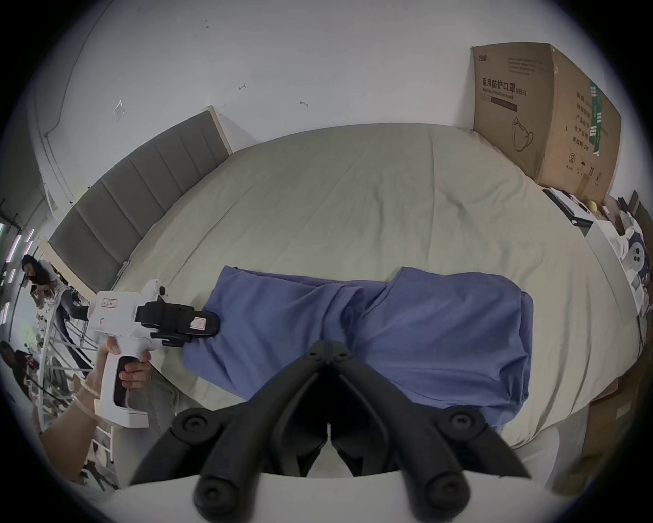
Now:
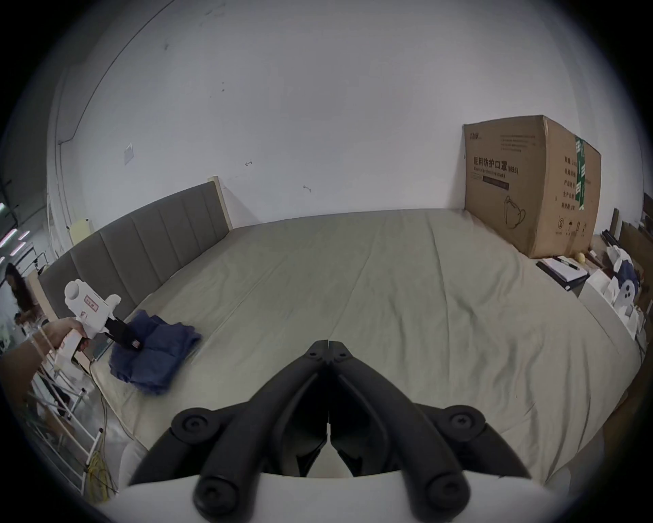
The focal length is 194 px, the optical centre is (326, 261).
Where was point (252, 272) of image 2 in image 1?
[246, 180]
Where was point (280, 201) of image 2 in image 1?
[277, 119]
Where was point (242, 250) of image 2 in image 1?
[239, 166]
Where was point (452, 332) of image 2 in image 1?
[436, 220]
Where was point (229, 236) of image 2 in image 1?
[228, 160]
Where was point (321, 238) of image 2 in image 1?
[316, 146]
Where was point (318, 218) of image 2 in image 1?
[316, 131]
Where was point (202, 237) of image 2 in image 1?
[201, 163]
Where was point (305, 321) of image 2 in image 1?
[288, 210]
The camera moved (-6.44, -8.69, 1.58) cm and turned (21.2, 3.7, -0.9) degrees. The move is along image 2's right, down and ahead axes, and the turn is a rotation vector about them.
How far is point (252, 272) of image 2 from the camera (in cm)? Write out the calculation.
Match in image 1: (246, 180)
Lens distortion: too large to triangulate
Depth ≈ 62.3 cm
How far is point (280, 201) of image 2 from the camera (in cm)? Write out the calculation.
Match in image 1: (277, 119)
Lens distortion: too large to triangulate
Depth ≈ 112.1 cm
